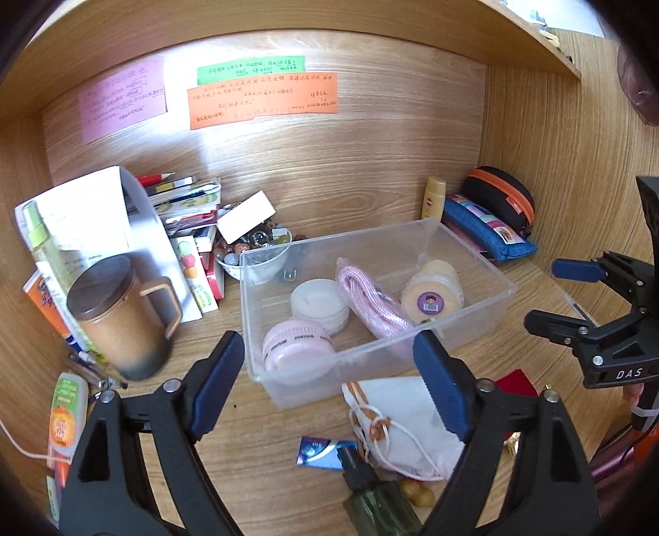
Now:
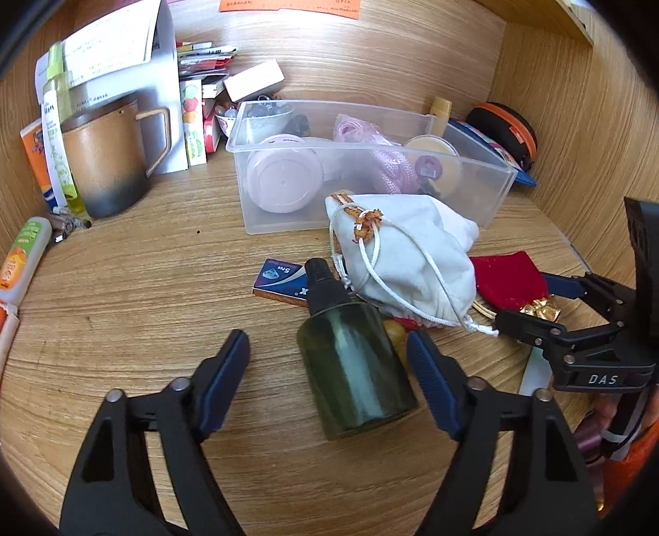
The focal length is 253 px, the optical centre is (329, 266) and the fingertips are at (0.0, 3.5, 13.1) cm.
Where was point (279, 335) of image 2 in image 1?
[324, 492]
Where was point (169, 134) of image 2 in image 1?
[177, 299]
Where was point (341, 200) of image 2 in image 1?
[356, 393]
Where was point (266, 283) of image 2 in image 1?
[306, 459]
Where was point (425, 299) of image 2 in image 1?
[426, 472]
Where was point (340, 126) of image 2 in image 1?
[342, 275]
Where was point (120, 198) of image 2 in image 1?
[149, 366]
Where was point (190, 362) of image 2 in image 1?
[263, 516]
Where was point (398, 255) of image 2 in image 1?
[403, 449]
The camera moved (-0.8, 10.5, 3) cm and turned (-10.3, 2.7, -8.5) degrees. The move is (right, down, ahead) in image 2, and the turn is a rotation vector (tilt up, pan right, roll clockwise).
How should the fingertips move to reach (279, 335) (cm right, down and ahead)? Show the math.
In image 1: (324, 492)
Lens distortion: too large to triangulate
Depth ≈ 13.4 cm
Right of the camera ≈ -2.7 cm
Down from the camera ≈ 3.8 cm
From the fingertips = (right, down, depth) − fingertips = (-2.7, 3.8, 13.4) − (0.0, 3.5, 13.1) = (-2.7, 0.3, 0.3) cm
Would closing now pinch that exact spot? maybe
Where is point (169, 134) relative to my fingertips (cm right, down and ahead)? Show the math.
In image 1: (177, 299)
Lens distortion: too large to triangulate
Depth ≈ 18.9 cm
Right of the camera ≈ -15.9 cm
Down from the camera ≈ -13.2 cm
From the fingertips = (right, down, depth) − fingertips = (-15.9, -13.2, 18.9) − (0.0, 3.5, 13.1) = (-15.9, -16.7, 5.8) cm
Would closing now pinch that exact spot? no
